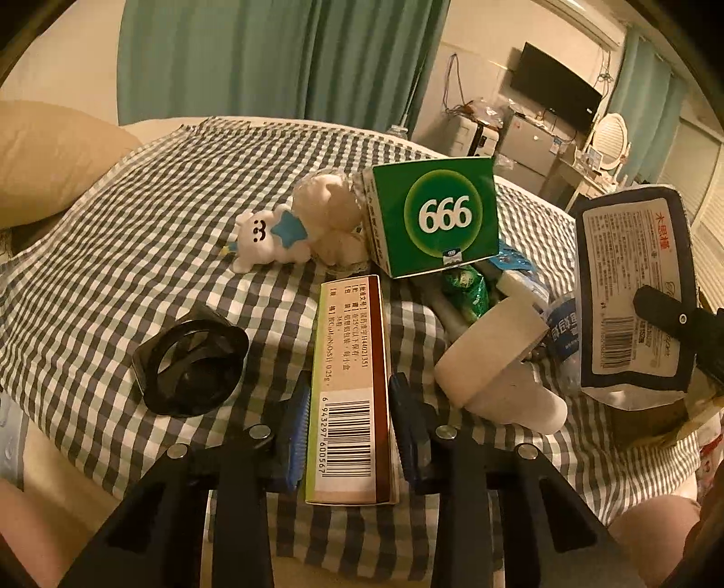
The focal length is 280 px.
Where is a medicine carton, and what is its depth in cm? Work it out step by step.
Location: (351, 390)
Opposite edges: (312, 391), (387, 390)
Apparent span = √((387 - 312)² + (391 - 390)²) = 75 px
Real span ≈ 2.9 cm
Distance = focal length × real span / apparent span = 280 × 2.9 / 75 = 10.8 cm
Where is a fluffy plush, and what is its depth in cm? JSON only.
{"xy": [329, 217], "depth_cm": 19.3}
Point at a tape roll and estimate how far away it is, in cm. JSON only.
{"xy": [493, 357], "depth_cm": 13.3}
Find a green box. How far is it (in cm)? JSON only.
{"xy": [435, 215], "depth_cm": 16.9}
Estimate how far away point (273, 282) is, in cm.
21.4
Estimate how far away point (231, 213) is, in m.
0.266
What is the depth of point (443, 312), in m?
0.217
